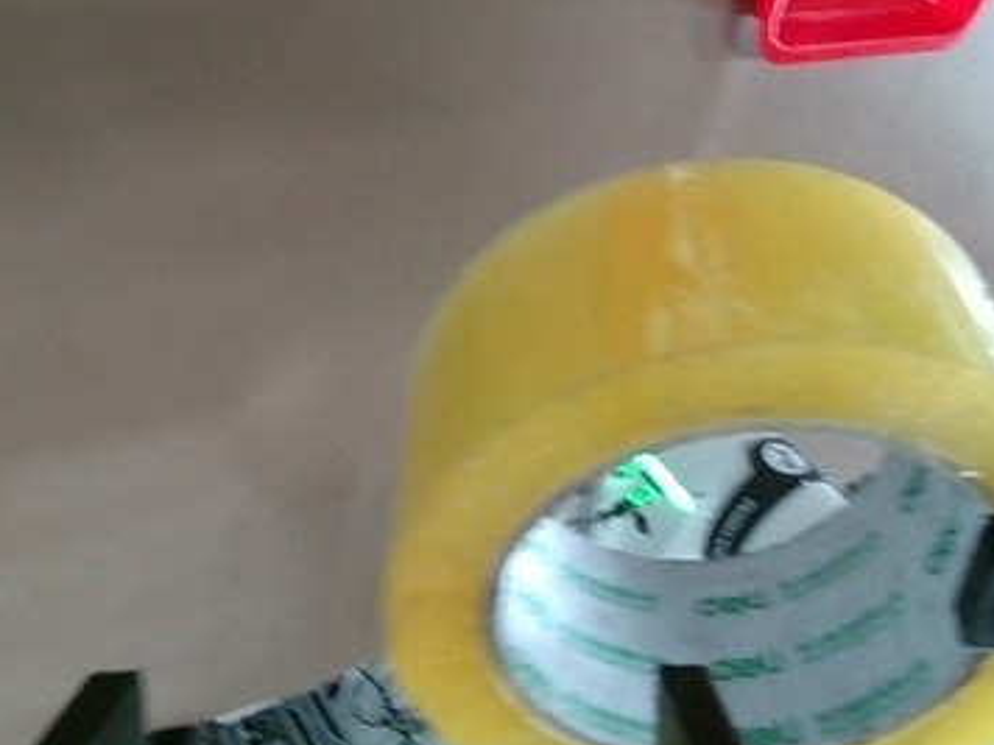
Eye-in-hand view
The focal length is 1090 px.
The distance from the gripper fingertips to the tape at pixel (691, 333) is what? Give it in centimetres. Number only.

8.4

